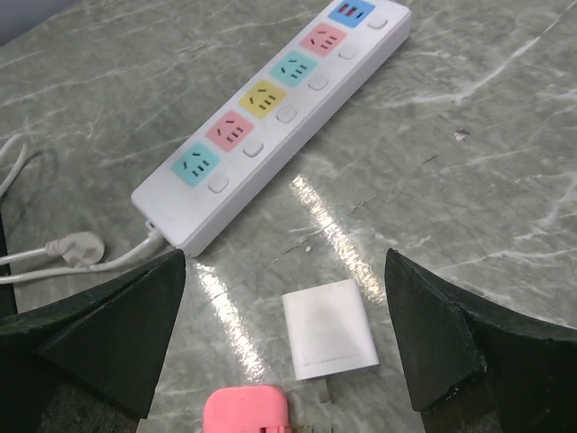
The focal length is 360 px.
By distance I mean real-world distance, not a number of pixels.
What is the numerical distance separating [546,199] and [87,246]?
1.237ft

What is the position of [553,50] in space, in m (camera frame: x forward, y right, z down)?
(0.312, 0.229, -0.146)

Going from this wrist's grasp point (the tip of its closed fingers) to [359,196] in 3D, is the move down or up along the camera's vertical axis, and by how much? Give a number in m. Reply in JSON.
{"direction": "up", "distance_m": 0.034}

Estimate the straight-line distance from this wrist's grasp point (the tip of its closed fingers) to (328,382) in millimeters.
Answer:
140

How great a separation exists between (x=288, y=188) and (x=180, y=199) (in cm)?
9.1

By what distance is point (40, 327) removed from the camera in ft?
0.23

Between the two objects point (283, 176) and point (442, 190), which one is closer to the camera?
point (442, 190)

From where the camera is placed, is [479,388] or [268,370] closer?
[479,388]

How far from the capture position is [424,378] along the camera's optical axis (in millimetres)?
101

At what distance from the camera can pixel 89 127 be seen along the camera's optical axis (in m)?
0.40

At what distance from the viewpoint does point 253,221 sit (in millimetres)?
307

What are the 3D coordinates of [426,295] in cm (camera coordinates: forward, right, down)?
(9.8, 3.7, 2.2)

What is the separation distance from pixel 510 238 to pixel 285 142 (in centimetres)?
18.8

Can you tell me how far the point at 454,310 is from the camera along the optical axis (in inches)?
3.31

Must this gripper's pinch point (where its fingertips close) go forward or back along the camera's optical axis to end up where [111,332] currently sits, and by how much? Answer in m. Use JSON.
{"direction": "back", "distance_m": 0.058}

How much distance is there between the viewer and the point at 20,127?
1.398 feet

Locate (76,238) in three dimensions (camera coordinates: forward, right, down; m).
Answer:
(0.310, -0.193, 0.021)

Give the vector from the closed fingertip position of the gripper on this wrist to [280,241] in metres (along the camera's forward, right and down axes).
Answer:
(0.145, -0.007, 0.004)

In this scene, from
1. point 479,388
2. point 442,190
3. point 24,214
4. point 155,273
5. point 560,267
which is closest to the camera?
point 479,388

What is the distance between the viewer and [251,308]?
277 mm

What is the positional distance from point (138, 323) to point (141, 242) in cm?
23.6

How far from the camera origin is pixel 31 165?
1.298 ft

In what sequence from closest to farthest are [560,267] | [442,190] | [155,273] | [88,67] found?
[155,273] → [560,267] → [442,190] → [88,67]

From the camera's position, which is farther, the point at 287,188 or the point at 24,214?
the point at 24,214

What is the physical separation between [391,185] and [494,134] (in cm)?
9.5

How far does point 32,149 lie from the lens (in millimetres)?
406
